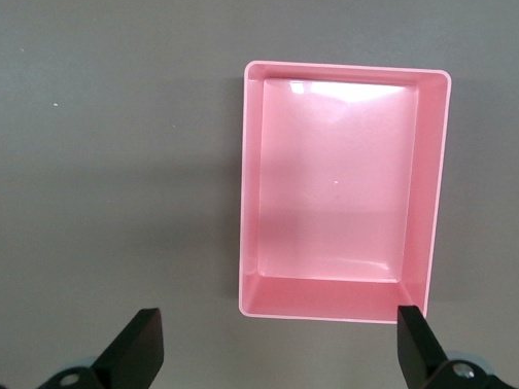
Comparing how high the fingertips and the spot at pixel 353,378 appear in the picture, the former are higher.
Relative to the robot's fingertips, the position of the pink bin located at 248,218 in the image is higher.
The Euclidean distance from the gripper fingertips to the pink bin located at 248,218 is 14 in.
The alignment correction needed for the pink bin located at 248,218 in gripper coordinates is 2 in left and 2 in down.
